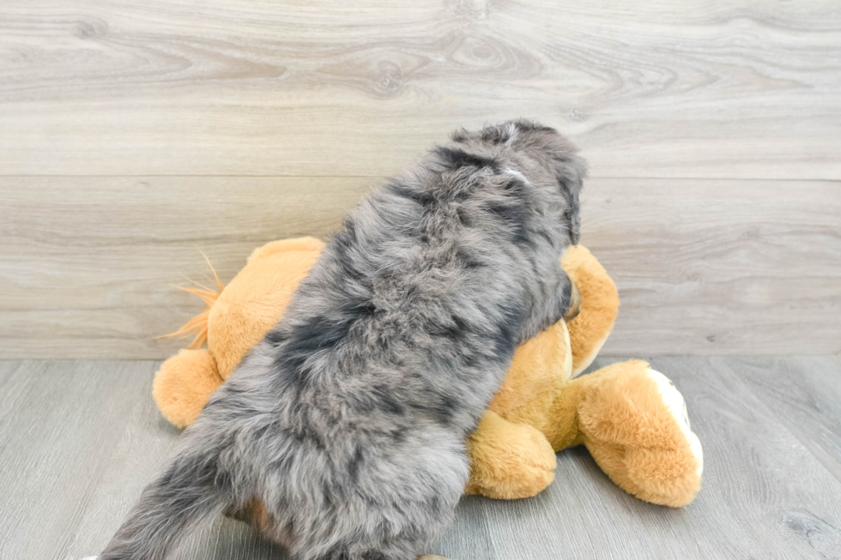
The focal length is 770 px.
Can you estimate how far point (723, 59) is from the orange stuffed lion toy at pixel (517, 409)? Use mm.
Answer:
That's roughly 360 millimeters.
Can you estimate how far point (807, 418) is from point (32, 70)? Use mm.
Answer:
That's roughly 738 millimeters.
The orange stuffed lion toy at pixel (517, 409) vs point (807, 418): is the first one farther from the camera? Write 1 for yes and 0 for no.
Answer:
0
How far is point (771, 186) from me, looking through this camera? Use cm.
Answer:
The depth is 72.2 centimeters.
